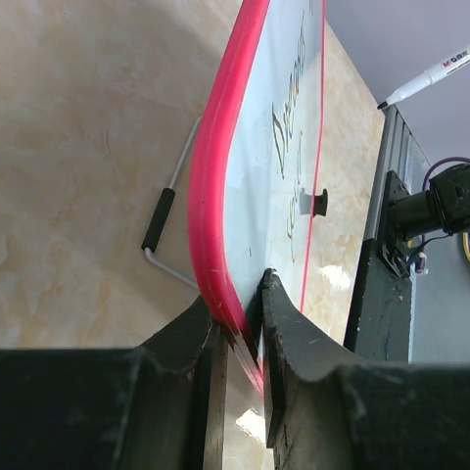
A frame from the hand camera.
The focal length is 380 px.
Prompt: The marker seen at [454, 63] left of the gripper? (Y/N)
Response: N

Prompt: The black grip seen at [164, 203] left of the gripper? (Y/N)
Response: Y

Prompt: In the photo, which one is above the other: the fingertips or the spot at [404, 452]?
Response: the fingertips

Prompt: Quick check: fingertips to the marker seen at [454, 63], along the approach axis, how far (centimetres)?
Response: about 15.4 cm

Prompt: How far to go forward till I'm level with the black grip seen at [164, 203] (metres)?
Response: about 0.118 m

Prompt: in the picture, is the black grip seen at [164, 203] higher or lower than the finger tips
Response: higher

